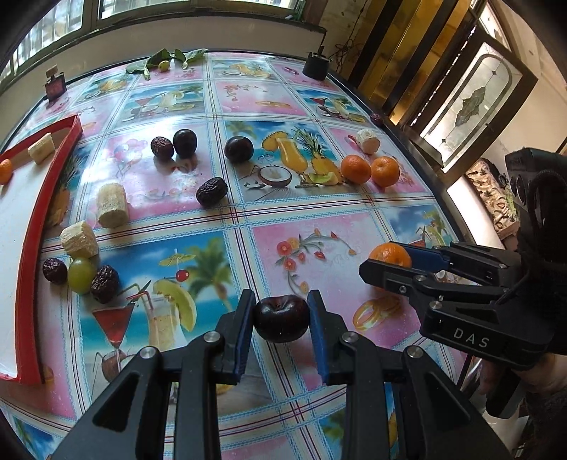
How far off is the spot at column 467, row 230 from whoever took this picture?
Depth: 0.258 meters.
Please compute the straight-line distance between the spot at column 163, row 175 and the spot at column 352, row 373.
~0.198 meters
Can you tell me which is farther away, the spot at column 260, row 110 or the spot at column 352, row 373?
The farther one is the spot at column 260, row 110.
